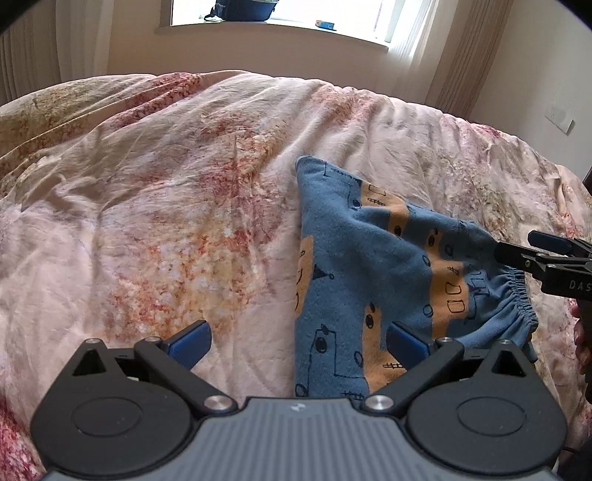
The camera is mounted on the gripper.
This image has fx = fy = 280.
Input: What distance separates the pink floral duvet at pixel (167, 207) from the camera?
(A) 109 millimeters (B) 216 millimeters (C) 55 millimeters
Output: B
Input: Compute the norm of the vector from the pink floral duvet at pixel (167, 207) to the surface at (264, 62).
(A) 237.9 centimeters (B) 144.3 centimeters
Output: B
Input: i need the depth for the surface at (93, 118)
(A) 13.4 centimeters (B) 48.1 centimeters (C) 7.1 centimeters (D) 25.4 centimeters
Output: D
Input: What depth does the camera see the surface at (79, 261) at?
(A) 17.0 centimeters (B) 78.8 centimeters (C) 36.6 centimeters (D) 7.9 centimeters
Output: A
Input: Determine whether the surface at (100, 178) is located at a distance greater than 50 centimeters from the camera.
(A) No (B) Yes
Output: A
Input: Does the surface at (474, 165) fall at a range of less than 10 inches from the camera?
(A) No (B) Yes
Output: A
